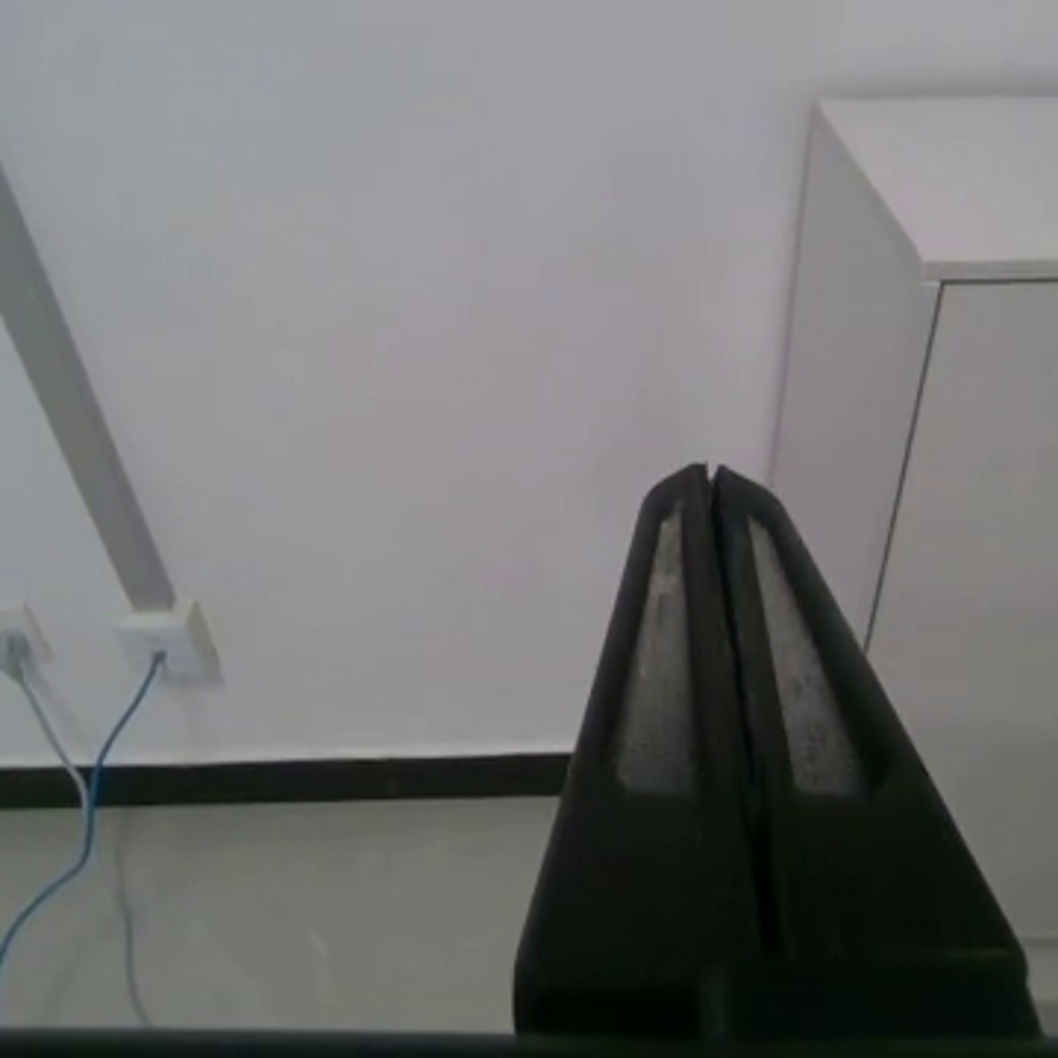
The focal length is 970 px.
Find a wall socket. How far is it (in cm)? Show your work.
Location: (168, 633)
Edges: (130, 659), (210, 638)
Size in the image = sqrt((210 - 130)^2 + (659 - 638)^2) = 83 px
Real size: about 7.4 cm
Depth = focal length * real size / size in the image = 970 * 7.4 / 83 = 86.5 cm
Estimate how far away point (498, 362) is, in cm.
72.1
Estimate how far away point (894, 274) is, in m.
0.455
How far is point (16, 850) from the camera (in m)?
1.003
